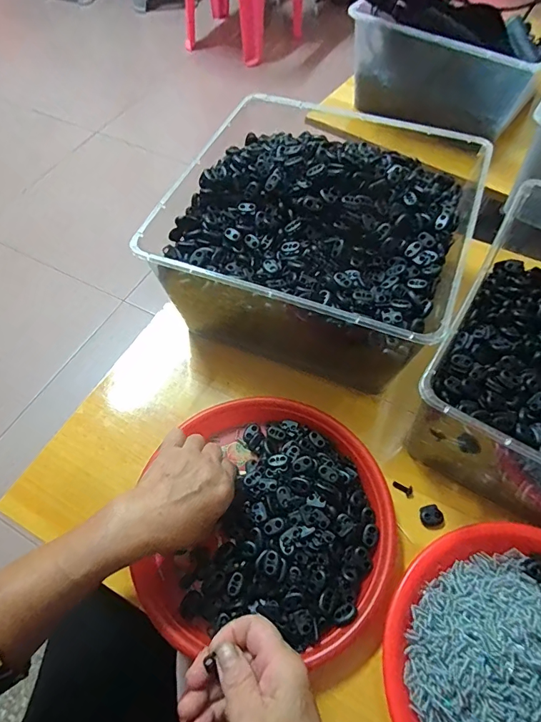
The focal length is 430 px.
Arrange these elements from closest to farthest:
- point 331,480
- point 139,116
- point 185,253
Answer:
point 331,480, point 185,253, point 139,116

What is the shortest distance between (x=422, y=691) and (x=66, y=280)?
1221 mm

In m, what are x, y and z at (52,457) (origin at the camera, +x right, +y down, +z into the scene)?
(-0.231, 0.102, 0.444)

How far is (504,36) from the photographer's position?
713 mm

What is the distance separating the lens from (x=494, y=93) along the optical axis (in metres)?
0.66

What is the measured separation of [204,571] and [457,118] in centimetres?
74.7

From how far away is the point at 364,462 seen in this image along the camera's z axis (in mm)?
411

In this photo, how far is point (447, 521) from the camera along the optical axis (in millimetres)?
402

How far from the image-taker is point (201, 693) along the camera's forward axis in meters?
0.28

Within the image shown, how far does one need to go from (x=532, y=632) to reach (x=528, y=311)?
12.42 inches

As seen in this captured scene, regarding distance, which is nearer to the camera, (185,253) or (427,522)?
(427,522)

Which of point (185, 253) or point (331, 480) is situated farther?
point (185, 253)

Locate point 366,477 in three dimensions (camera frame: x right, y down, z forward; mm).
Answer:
(92, 112, 408)

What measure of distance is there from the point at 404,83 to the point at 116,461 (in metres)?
0.72

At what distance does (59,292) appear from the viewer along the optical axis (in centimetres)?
120.1

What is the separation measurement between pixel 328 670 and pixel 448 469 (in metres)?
0.21

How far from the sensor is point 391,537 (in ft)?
1.22

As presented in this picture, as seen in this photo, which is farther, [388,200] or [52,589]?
[388,200]

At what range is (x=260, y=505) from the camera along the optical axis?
392 mm

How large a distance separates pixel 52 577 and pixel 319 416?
0.868 feet

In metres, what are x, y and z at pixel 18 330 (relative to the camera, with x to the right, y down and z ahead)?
(-0.705, -0.084, 1.179)

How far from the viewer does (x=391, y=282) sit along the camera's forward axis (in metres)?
0.43

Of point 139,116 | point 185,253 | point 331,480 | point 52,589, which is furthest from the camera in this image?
point 139,116
